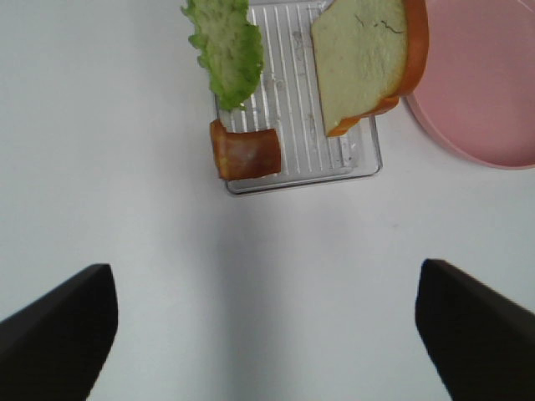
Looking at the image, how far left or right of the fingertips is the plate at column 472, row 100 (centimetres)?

21.1 centimeters to the right, roughly.

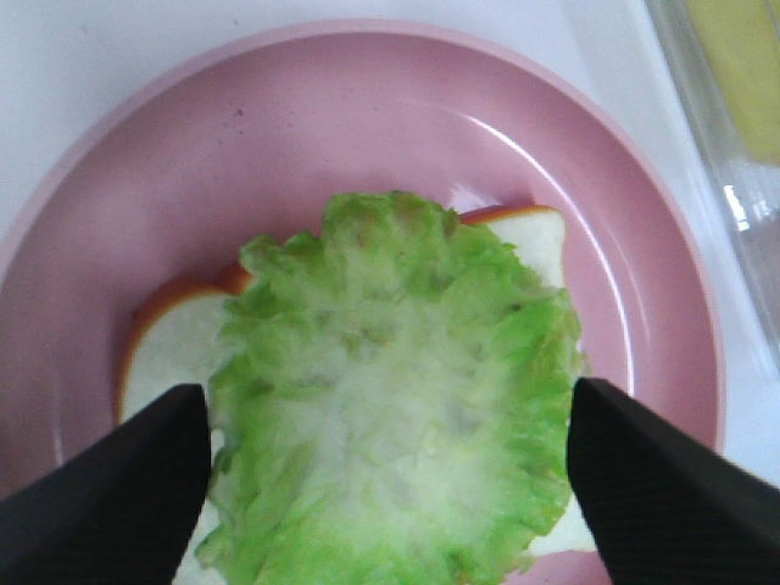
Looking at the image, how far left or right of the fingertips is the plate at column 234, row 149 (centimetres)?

4.1 centimeters to the left, roughly.

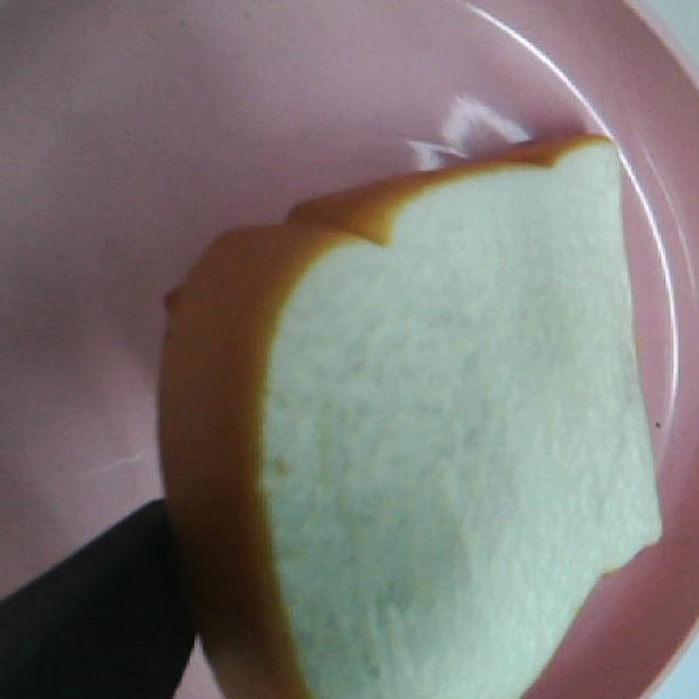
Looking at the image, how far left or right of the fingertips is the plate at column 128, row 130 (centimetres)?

6.7 centimeters to the left, roughly.

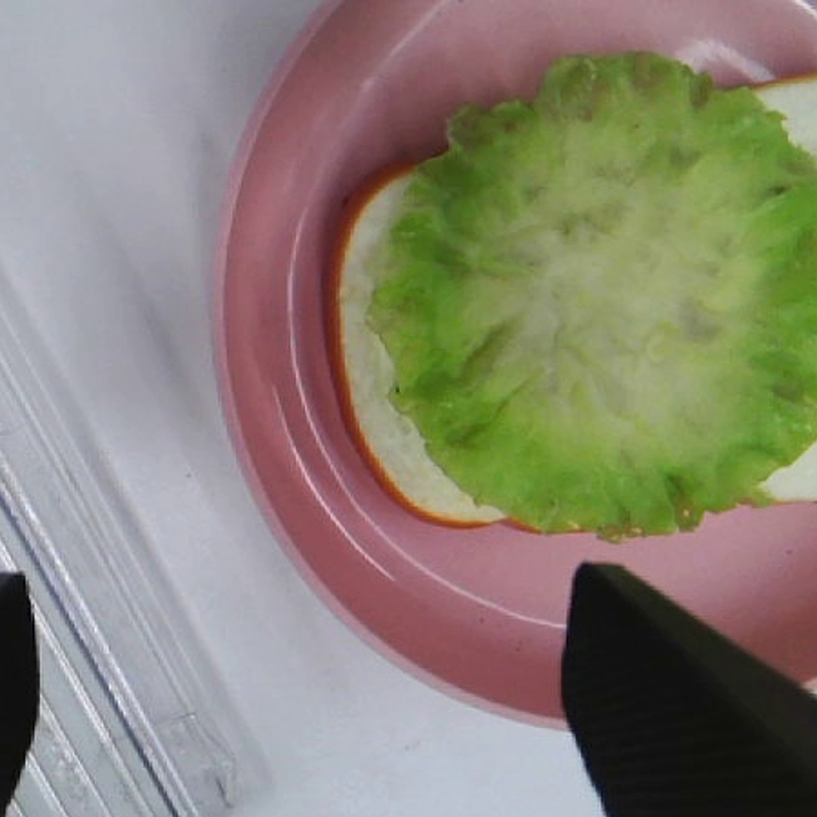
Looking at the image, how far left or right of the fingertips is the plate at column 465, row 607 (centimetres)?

4.8 centimeters to the right, roughly.

